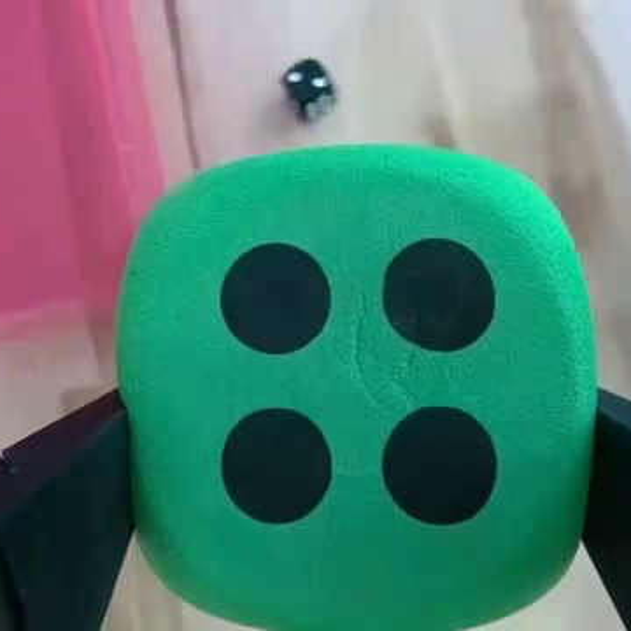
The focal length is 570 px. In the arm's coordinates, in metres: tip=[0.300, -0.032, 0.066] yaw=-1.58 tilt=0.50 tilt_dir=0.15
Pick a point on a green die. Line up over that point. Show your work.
Green die: pixel (356, 353)
Spot straight below the gripper: (359, 411)
Error right in the image ≈ -0.001 m
Error up in the image ≈ 0.010 m
Image right, in the arm's axes = (cos(yaw), sin(yaw)) = (cos(-1.58), sin(-1.58)) = (-0.009, -1.000)
Image up, in the arm's axes = (-sin(yaw), cos(yaw)) = (1.000, -0.009)
Move = error right · image right + error up · image up = -0.001 · (-0.009, -1.000) + 0.010 · (1.000, -0.009) = (0.010, 0.001) m
Goal = tip + move = (0.300, -0.032) + (0.010, 0.001) = (0.310, -0.031) m
Distance to move = √(0.010² + 0.001²) = 0.010 m
Lined up to begin with (within 0.02 m)? 0.010 < 0.02, so yes
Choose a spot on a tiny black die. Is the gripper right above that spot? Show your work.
Tiny black die: pixel (311, 90)
Spot straight below the gripper: (359, 411)
Error right in the image ≈ -0.015 m
Error up in the image ≈ 0.099 m
Image right, in the arm's axes = (cos(yaw), sin(yaw)) = (cos(-1.58), sin(-1.58)) = (-0.009, -1.000)
Image up, in the arm's axes = (-sin(yaw), cos(yaw)) = (1.000, -0.009)
Move = error right · image right + error up · image up = -0.015 · (-0.009, -1.000) + 0.099 · (1.000, -0.009) = (0.099, 0.014) m
Goal = tip + move = (0.300, -0.032) + (0.099, 0.014) = (0.399, -0.018) m
Distance to move = √(0.099² + 0.014²) = 0.100 m
Lined up (within 0.02 m)? 0.100 ≥ 0.02, so no
